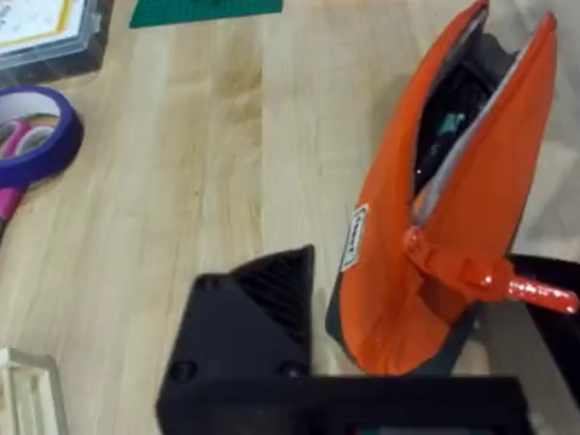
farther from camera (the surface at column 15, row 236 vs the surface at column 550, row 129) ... the surface at column 15, row 236
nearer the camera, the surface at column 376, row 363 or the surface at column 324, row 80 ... the surface at column 376, row 363
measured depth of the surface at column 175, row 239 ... 32.8 cm
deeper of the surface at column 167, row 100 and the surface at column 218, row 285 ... the surface at column 167, row 100
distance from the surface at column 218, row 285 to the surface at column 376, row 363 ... 11.1 cm
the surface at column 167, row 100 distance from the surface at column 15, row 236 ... 16.6 cm
